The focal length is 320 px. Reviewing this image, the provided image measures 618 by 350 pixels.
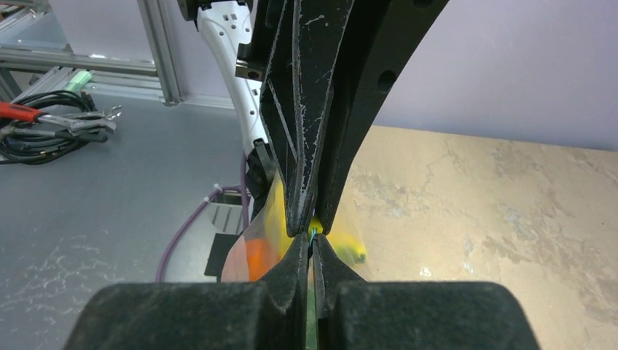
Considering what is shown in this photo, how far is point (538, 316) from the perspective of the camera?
430 mm

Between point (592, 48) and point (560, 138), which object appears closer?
point (592, 48)

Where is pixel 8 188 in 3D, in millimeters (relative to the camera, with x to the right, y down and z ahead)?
(-471, 14, 481)

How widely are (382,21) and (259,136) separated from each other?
290 mm

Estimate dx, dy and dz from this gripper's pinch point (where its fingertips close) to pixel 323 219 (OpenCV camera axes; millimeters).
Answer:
(6, -7, 5)

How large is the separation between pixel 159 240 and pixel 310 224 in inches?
14.72

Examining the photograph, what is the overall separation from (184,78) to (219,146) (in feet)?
0.62

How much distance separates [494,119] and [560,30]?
0.645 feet

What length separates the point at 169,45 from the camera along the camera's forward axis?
0.59 metres

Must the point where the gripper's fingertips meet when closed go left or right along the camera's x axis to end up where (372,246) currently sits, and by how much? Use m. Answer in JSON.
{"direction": "right", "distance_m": 0.089}

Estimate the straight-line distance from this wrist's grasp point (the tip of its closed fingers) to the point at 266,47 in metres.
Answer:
0.10

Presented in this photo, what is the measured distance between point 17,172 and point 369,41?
2.064ft

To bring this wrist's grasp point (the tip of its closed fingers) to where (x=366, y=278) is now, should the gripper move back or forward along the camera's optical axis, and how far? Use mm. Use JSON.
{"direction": "forward", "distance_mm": 296}

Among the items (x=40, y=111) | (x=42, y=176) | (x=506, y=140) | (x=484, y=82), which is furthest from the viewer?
(x=506, y=140)

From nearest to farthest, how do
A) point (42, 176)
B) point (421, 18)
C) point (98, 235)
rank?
1. point (421, 18)
2. point (98, 235)
3. point (42, 176)

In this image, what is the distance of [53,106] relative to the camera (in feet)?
1.99

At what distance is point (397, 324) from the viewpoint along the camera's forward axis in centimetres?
3.1

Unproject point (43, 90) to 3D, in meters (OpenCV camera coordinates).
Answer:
(-0.553, -0.181, 0.637)

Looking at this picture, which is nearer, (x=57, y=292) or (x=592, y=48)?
(x=57, y=292)

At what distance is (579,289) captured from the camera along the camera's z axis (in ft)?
1.52

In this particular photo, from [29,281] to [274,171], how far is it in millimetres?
340

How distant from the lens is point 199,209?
48.4 cm

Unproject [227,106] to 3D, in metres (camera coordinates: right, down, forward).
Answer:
(-0.186, -0.155, 0.671)

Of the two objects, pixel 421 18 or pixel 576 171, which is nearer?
pixel 421 18

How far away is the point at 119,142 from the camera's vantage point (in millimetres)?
570

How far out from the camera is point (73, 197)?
482 mm

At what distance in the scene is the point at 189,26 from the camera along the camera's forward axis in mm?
578
